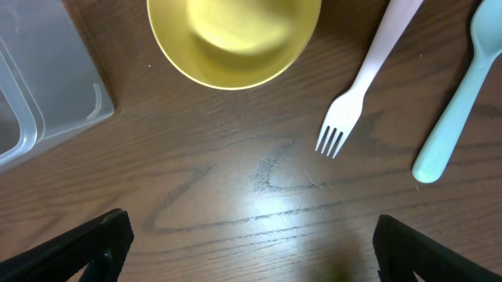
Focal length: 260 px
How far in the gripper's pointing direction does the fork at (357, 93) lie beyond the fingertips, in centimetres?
Close to 13.1cm.

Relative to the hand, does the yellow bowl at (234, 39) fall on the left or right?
It's left for the yellow bowl at (234, 39).

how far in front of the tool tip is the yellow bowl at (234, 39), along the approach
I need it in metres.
0.160m in the pointing direction.

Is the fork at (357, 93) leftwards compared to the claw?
no

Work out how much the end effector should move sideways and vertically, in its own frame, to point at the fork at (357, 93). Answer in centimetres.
Move the gripper 8.7cm right and 2.0cm up.

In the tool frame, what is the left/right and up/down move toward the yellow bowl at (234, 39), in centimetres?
Shift 1.3cm left and 5.9cm up.

